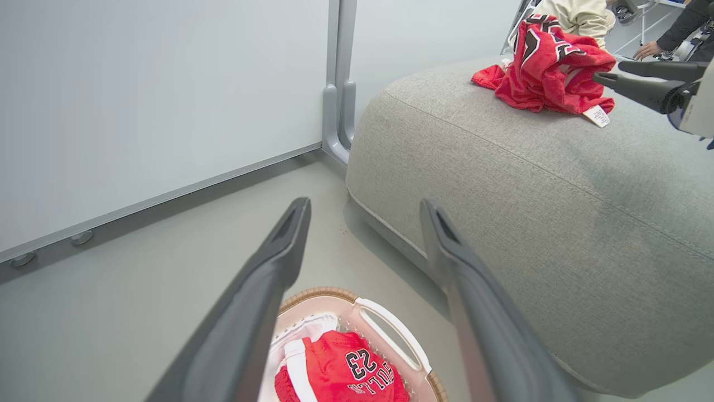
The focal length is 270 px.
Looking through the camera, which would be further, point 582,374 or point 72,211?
point 72,211

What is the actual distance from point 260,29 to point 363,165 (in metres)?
0.329

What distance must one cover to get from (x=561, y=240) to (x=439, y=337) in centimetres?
27.4

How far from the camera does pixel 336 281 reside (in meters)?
0.539

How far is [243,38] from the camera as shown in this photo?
494 millimetres

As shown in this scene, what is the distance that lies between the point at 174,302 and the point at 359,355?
0.349 m

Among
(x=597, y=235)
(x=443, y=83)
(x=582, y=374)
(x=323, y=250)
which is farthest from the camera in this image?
(x=323, y=250)

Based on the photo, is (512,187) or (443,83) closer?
(512,187)

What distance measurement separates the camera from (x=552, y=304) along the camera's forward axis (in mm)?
336

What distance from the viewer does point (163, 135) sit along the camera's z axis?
0.493 m

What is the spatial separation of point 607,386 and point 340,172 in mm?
705

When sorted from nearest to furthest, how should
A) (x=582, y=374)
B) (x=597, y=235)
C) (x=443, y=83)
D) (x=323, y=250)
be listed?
(x=597, y=235)
(x=582, y=374)
(x=443, y=83)
(x=323, y=250)

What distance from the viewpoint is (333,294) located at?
0.370m

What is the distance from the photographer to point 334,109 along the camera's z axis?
718mm

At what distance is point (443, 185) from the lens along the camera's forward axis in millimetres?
391

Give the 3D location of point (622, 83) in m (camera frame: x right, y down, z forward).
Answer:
(0.309, -0.150, 0.302)

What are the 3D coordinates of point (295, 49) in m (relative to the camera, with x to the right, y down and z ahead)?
(-0.139, -0.346, 0.572)

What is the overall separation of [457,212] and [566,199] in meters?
0.128

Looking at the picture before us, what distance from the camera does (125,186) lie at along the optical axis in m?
0.495

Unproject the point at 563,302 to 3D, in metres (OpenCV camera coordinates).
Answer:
(0.252, 0.114, 0.326)

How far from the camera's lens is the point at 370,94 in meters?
0.796

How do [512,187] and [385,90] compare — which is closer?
[512,187]

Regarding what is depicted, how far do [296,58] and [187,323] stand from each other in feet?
1.854
